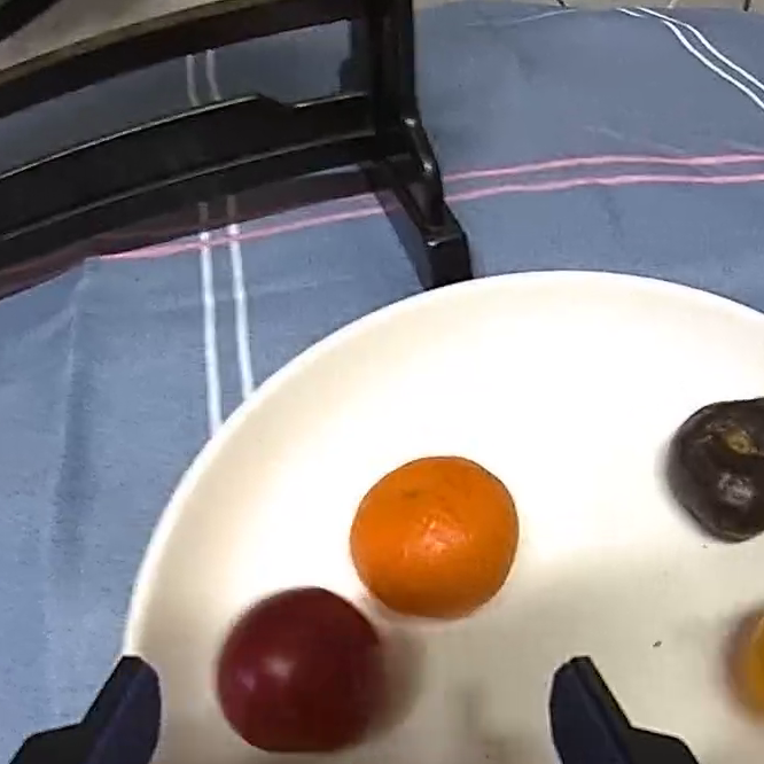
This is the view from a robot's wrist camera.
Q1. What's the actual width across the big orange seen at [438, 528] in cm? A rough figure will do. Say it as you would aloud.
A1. four centimetres

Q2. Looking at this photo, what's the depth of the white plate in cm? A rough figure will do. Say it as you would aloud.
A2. twenty-two centimetres

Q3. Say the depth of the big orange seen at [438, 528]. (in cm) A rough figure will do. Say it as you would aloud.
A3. seventeen centimetres

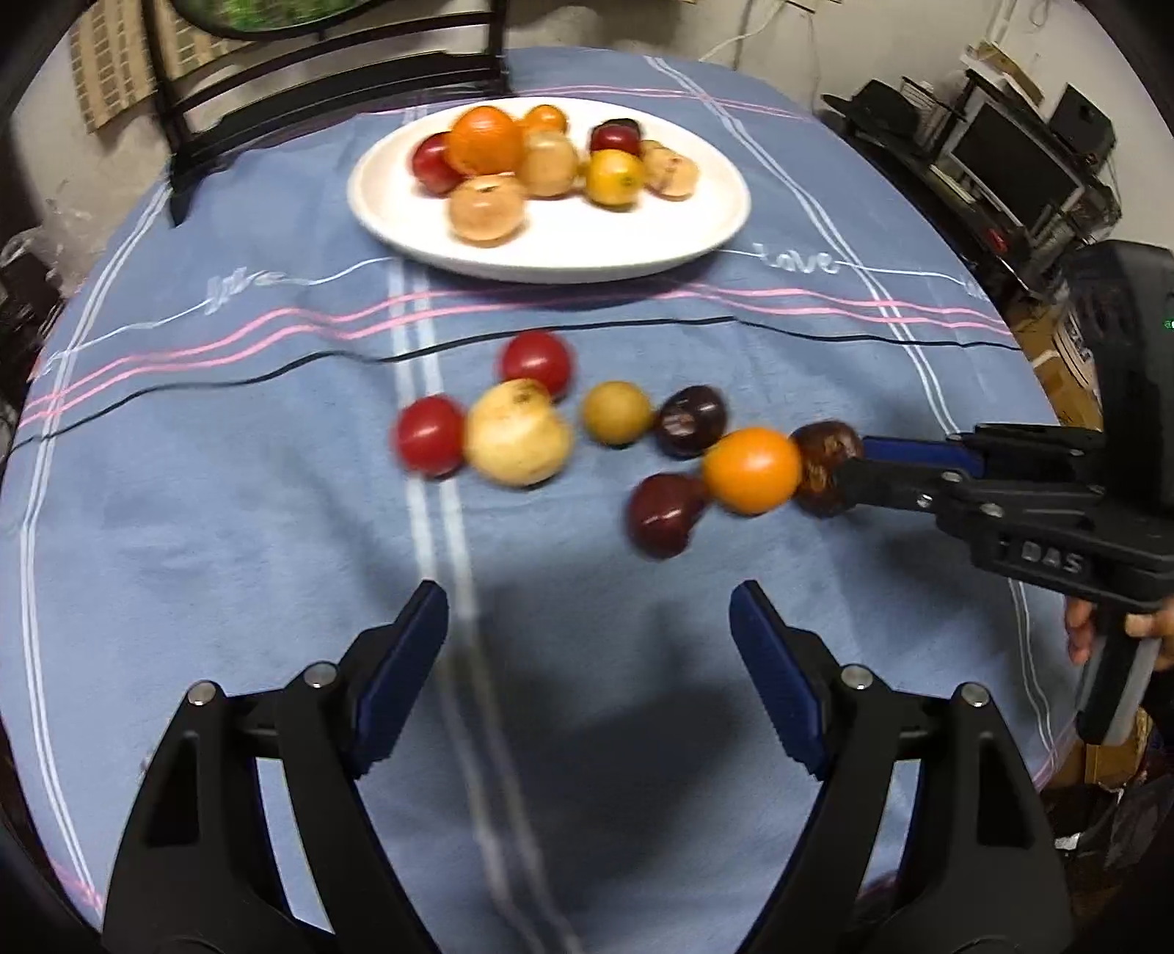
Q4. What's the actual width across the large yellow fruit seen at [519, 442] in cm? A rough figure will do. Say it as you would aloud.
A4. four centimetres

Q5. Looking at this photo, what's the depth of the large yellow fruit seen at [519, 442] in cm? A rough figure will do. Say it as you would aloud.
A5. fifteen centimetres

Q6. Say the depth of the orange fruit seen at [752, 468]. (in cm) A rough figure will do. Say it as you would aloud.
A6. sixteen centimetres

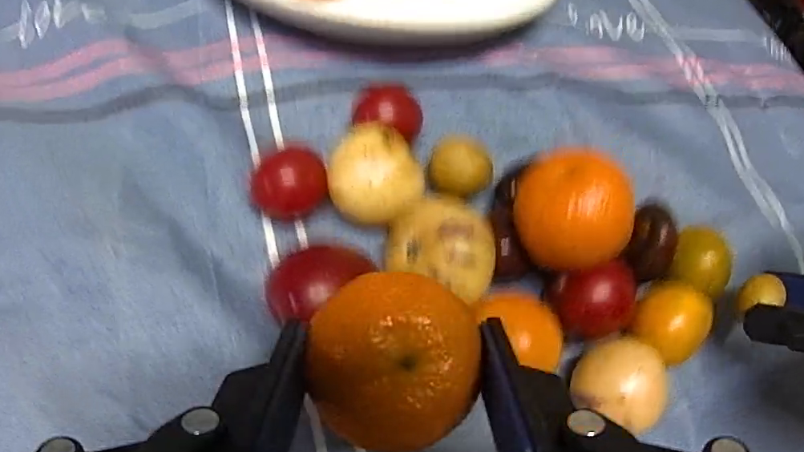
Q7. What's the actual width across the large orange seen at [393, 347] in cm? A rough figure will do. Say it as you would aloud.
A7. four centimetres

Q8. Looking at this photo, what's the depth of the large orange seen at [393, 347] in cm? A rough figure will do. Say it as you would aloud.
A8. ten centimetres

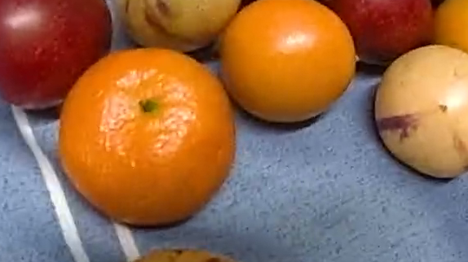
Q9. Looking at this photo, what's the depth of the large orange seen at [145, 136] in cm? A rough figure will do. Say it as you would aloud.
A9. eleven centimetres

